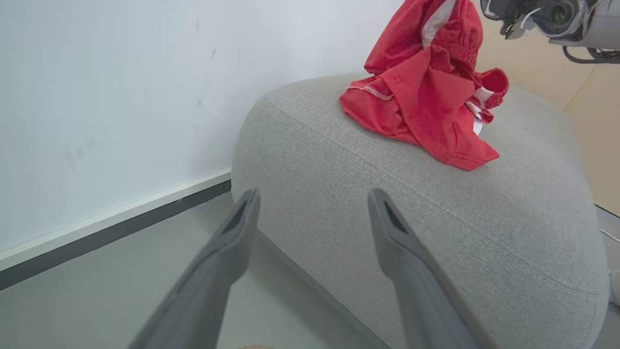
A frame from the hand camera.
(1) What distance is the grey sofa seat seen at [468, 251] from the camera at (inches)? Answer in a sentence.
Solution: The camera sees the grey sofa seat seen at [468, 251] at a depth of 11 inches.
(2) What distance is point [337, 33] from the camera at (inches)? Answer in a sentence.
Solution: The camera sees point [337, 33] at a depth of 28 inches.
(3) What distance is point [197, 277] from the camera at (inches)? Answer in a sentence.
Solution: The camera sees point [197, 277] at a depth of 3 inches.
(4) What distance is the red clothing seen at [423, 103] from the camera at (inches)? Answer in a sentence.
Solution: The camera sees the red clothing seen at [423, 103] at a depth of 14 inches.
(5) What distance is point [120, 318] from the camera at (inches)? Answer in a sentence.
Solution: The camera sees point [120, 318] at a depth of 16 inches.
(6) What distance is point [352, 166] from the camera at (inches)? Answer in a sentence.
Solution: The camera sees point [352, 166] at a depth of 14 inches.
